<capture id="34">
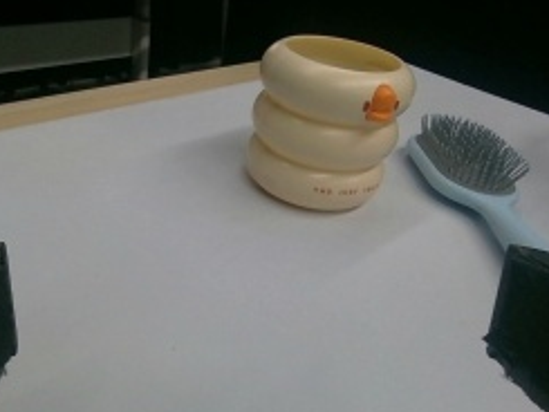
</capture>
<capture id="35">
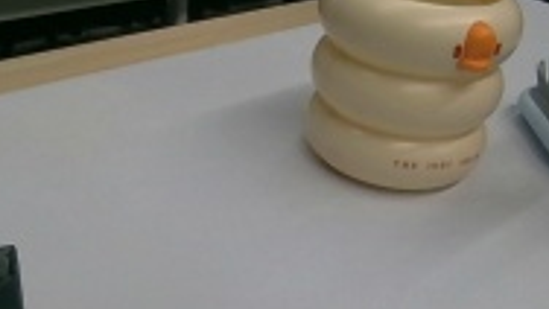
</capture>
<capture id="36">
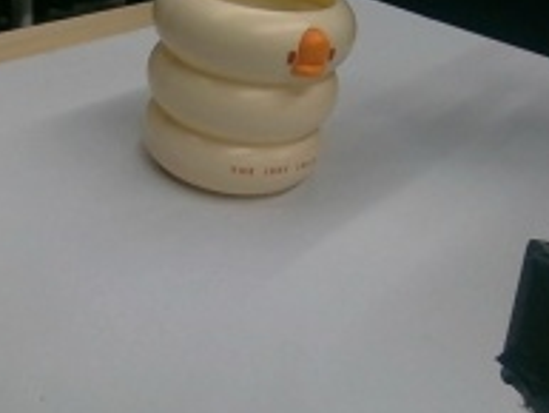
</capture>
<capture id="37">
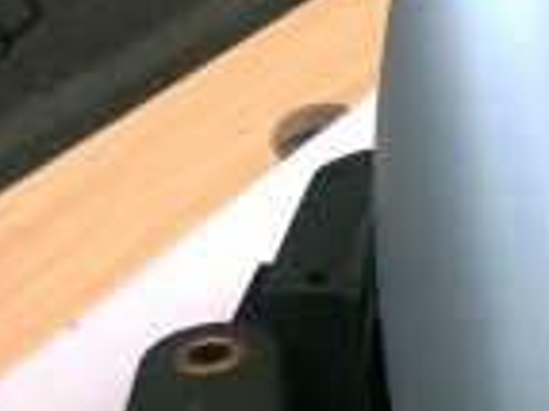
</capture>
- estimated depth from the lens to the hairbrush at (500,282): 2 in
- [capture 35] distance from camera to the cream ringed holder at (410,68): 12 in
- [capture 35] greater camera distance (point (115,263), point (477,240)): Point (477,240)
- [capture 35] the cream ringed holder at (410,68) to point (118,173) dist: 6 in
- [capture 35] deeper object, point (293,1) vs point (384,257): Point (293,1)
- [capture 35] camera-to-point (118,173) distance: 13 in
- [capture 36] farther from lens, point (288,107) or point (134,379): Point (288,107)
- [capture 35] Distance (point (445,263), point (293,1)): 64 in
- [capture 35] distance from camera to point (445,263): 12 in
